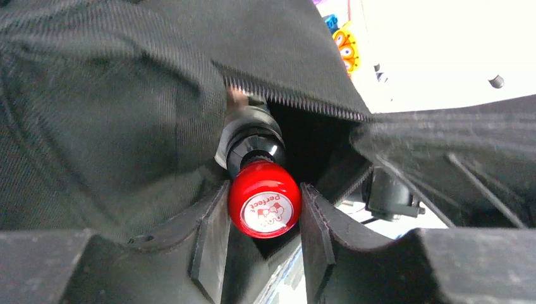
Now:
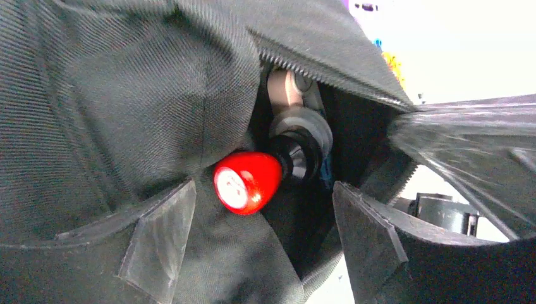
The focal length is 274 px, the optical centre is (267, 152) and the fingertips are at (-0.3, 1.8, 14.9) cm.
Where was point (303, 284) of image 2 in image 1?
[268, 261]
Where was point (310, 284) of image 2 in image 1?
[274, 261]
